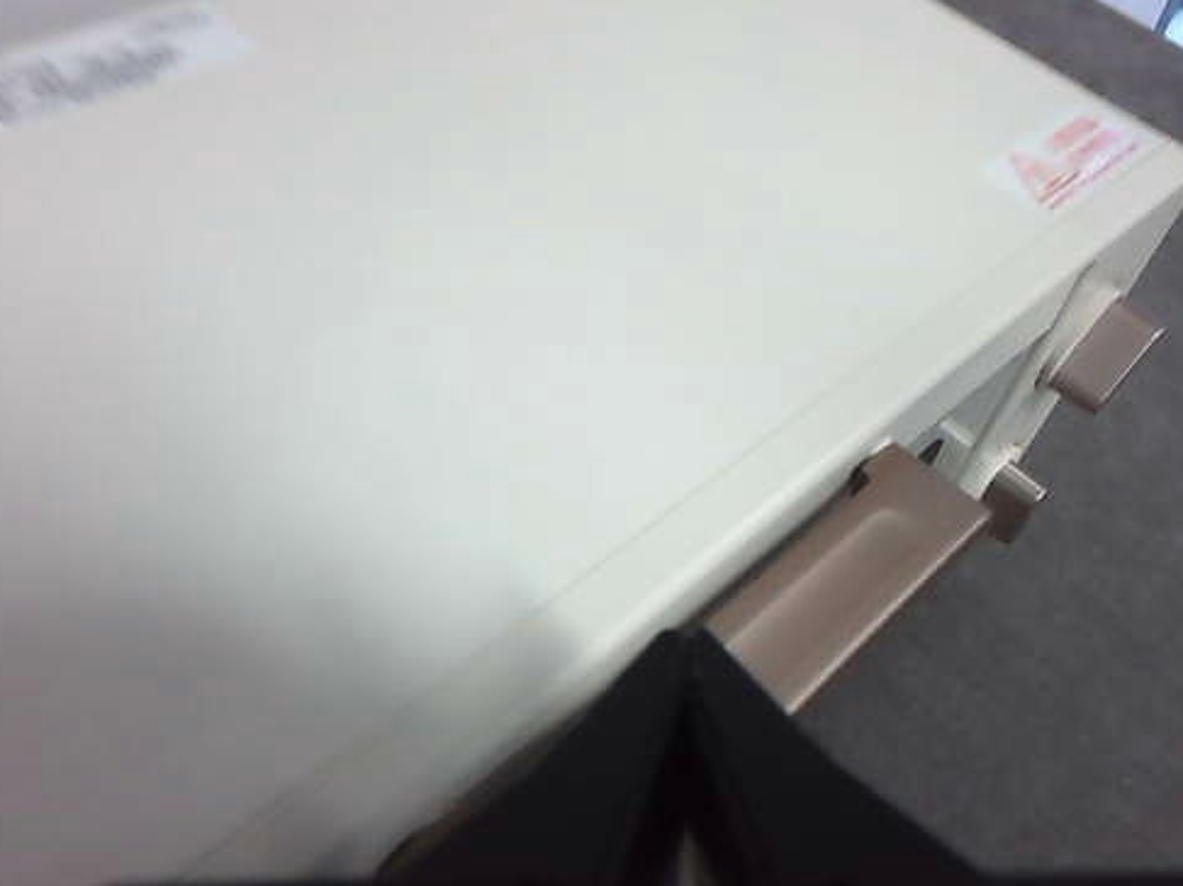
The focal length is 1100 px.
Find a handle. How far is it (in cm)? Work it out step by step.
Location: (862, 575)
Opposite edges: (805, 528), (892, 617)
Apparent span = sqrt((892 - 805)^2 + (617 - 528)^2) = 124 px
Real span: about 2.4 cm
Depth = focal length * real span / apparent span = 1100 * 2.4 / 124 = 21.3 cm
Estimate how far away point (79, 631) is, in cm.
17.0
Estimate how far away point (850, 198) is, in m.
0.270
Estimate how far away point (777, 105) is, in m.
0.292
